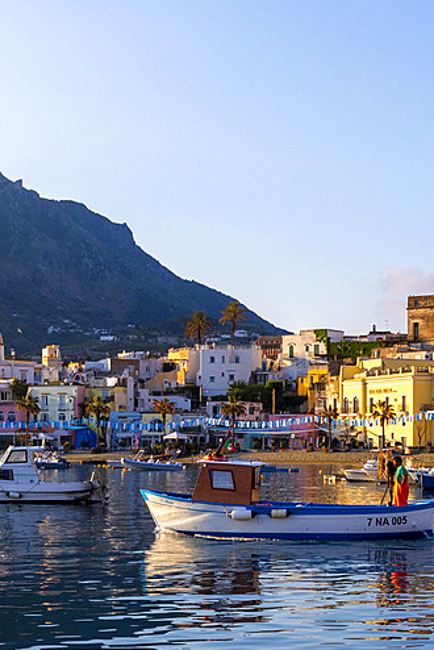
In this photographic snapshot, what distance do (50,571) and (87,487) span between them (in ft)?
98.5

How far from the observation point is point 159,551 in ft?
123

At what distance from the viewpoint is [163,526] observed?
4190cm

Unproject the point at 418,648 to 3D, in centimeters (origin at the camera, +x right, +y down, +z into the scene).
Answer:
(352, 564, 1936)

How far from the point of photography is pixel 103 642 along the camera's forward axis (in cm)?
2037

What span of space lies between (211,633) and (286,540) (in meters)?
18.6

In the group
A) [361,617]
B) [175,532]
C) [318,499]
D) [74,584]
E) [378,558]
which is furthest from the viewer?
[318,499]

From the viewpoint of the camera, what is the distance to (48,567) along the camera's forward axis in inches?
1316

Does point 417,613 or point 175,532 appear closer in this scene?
point 417,613

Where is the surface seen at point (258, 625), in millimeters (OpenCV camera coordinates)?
(828, 5936, 22083)

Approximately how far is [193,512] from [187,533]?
1.02 metres

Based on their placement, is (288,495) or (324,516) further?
(288,495)

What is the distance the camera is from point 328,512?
39146mm

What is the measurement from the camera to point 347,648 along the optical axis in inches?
764

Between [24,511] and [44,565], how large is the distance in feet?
85.0

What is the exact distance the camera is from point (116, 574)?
31.7 meters

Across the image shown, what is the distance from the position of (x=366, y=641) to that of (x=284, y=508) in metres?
19.2

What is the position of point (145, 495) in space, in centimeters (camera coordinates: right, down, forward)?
(-269, 648, 4254)

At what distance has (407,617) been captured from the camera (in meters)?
23.0

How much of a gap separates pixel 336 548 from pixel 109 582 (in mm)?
11158

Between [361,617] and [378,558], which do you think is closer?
[361,617]

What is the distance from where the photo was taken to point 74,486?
62.3 metres

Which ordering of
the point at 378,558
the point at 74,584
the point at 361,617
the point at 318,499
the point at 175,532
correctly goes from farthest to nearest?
the point at 318,499
the point at 175,532
the point at 378,558
the point at 74,584
the point at 361,617
